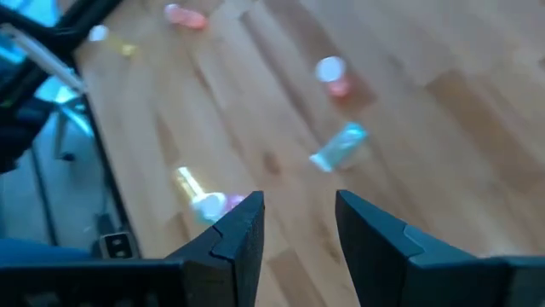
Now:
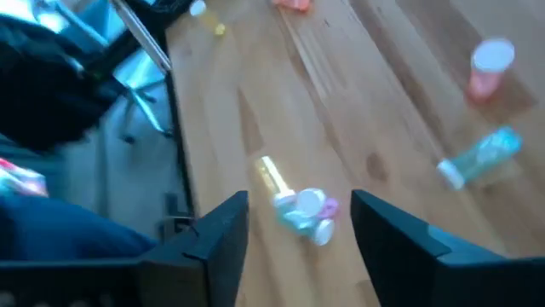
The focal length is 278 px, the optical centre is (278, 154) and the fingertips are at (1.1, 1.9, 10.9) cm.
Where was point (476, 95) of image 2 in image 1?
[336, 95]
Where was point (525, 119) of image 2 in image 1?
[370, 111]
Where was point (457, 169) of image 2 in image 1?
[325, 157]
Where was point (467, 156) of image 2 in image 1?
[330, 147]
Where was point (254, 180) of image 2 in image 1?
[177, 189]
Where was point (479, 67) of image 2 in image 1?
[323, 80]
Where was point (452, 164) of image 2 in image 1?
[320, 154]
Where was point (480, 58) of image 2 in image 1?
[322, 71]
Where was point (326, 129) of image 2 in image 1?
[230, 135]
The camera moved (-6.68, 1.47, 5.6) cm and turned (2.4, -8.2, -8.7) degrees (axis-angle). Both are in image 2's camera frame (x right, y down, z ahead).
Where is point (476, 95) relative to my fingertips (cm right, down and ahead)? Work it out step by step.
Match in image 1: (336, 95)
Lens distortion: small
Without the rotation = (336, 95) rotated by (-2.4, 8.2, 8.7) degrees = (386, 118)
Disparity in x = 386 − 476 = -90 px
Pixels from centre = 386 − 278 = 108 px
Depth = (focal length × move right − pixels from centre × move ahead) ÷ disparity = (278 × (-6.68) − 108 × 5.6) ÷ (-90) = (-1857.04 − 604.8) ÷ (-90) = -2461.84 ÷ (-90) = 27.4 cm
Right of the camera ≈ 19.8 cm
Down from the camera ≈ -5.8 cm
Offset = (right, down, depth) − fingertips = (19.8, -5.8, 27.4) − (1.1, 1.9, 10.9) = (18.7, -7.7, 16.5) cm
Between the fingers? no
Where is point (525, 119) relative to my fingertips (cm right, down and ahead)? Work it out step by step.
Match in image 1: (370, 111)
Lens distortion: small
Without the rotation = (370, 111) rotated by (-2.4, 8.2, 8.7) degrees = (421, 139)
Disparity in x = 421 − 525 = -104 px
Pixels from centre = 421 − 278 = 143 px
Depth = (focal length × move right − pixels from centre × move ahead) ÷ disparity = (278 × (-6.68) − 143 × 5.6) ÷ (-104) = (-1857.04 − 800.8) ÷ (-104) = -2657.84 ÷ (-104) = 25.6 cm
Right of the camera ≈ 23.1 cm
Down from the camera ≈ -3.3 cm
Offset = (right, down, depth) − fingertips = (23.1, -3.3, 25.6) − (1.1, 1.9, 10.9) = (22.0, -5.2, 14.7) cm
Between the fingers? no
